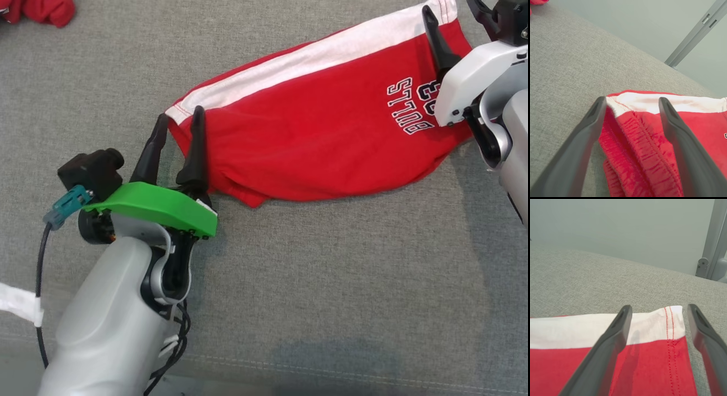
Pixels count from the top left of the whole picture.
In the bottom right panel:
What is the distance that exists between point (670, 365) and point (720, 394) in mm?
64

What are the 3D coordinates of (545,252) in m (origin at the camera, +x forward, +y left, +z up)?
(0.319, 0.165, 0.090)

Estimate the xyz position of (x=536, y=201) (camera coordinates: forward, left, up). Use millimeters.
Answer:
(652, 383, 403)

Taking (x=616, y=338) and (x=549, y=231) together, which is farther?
(x=549, y=231)

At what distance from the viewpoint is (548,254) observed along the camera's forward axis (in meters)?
0.313

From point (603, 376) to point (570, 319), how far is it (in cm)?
10.6

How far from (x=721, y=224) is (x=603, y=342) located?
45.7 centimetres

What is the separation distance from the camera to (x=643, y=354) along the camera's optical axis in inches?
4.83

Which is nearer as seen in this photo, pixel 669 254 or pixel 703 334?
pixel 703 334

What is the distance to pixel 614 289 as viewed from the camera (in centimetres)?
20.6

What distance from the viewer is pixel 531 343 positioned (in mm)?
149

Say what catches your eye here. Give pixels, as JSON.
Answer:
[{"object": "white band", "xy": [671, 321]}]

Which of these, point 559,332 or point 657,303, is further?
point 657,303

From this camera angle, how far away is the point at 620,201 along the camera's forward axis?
467 mm

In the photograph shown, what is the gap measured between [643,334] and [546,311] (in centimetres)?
12.7

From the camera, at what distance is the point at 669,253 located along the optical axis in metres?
0.502

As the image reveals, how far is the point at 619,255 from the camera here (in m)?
0.629

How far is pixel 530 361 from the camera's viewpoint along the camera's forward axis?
0.451ft
